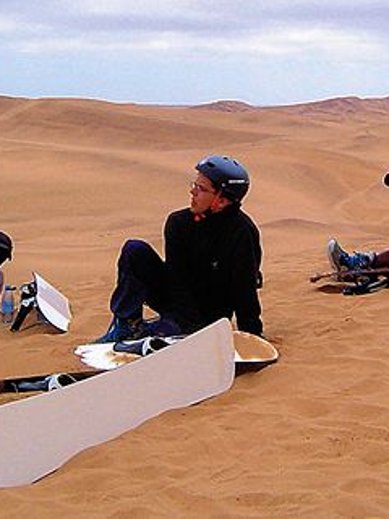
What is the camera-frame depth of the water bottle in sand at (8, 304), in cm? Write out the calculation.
Edge pixels: (11, 285), (4, 323)
Real size parallel to the image plane ~ 31.5 cm
Size in the image = sqrt((11 - 4)**2 + (323 - 285)**2) = 39 px
Focal length ~ 930 px
Depth = focal length * real size / size in the image = 930 * 31.5 / 39 = 751.2 cm
